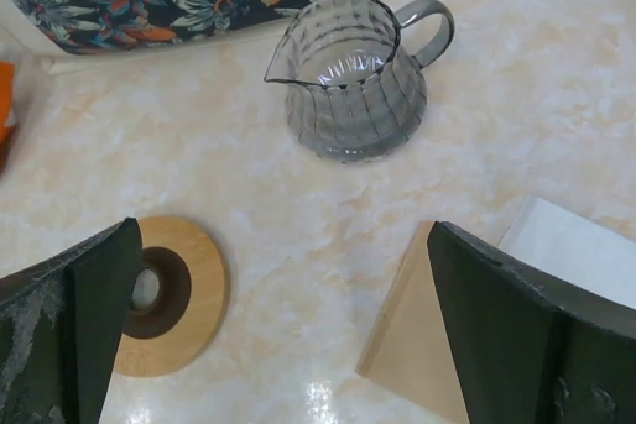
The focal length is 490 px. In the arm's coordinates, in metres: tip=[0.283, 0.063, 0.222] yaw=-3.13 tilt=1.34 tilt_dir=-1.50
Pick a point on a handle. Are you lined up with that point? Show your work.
Handle: pixel (416, 10)
Where the gripper would land if it went straight down: (364, 326)
Gap right in the picture ≈ 0.057 m
Gap up in the picture ≈ 0.184 m
Picture right, in the arm's axes = (cos(yaw), sin(yaw)) = (cos(-3.13), sin(-3.13)) = (-1.000, -0.012)
Picture up, in the arm's axes = (-sin(yaw), cos(yaw)) = (0.012, -1.000)
Move = gap right * picture right + gap up * picture up = 0.057 * (-1.000, -0.012) + 0.184 * (0.012, -1.000) = (-0.055, -0.185) m
Goal = tip + move = (0.283, 0.063) + (-0.055, -0.185) = (0.228, -0.122) m
Length of the move = sqrt((-0.055)^2 + (-0.185)^2) = 0.193 m
Lined up (within 0.02 m)? 0.193 >= 0.02, so no
